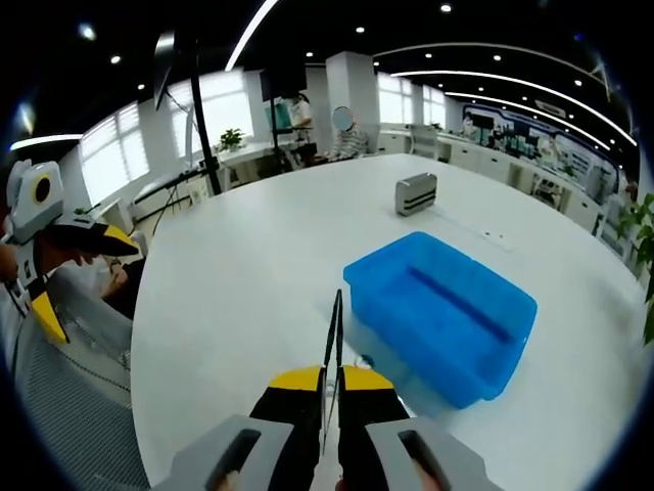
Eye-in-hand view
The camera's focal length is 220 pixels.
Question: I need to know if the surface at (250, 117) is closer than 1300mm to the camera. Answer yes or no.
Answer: No.

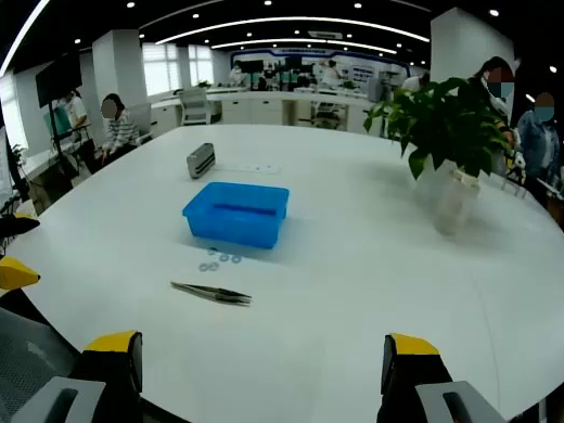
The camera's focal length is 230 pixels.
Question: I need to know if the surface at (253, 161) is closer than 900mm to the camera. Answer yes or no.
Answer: Yes.

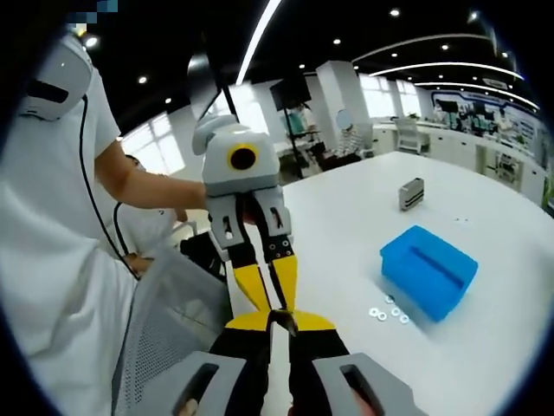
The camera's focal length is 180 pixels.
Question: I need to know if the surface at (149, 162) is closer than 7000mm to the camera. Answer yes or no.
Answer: Yes.

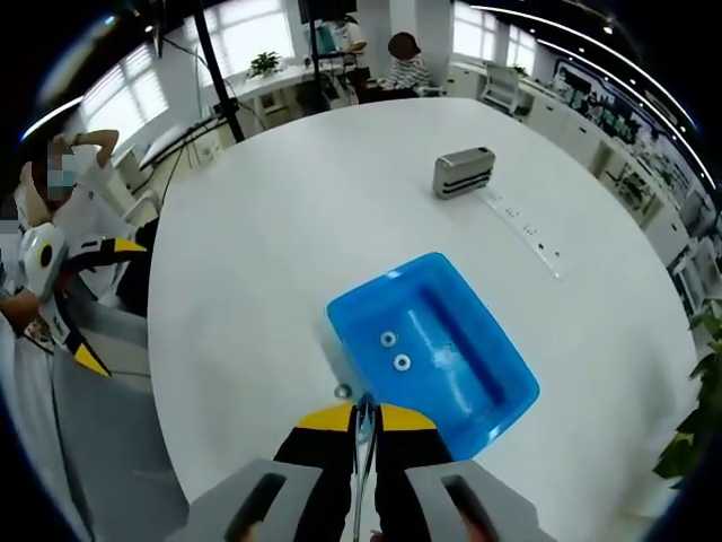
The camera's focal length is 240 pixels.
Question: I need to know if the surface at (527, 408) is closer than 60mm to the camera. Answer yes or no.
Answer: No.

